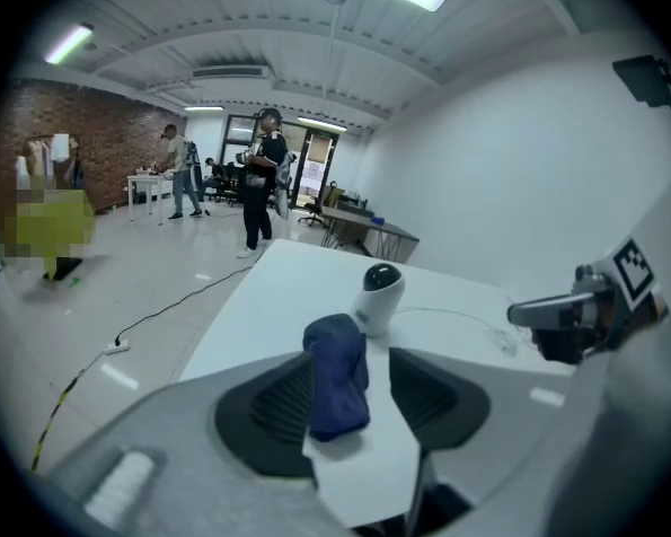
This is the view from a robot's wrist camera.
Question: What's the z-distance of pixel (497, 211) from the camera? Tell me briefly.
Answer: Estimated at 32.2 inches.

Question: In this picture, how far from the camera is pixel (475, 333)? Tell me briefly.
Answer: It's about 12.5 inches away.

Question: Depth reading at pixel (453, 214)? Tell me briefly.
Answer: That's 47.7 inches.

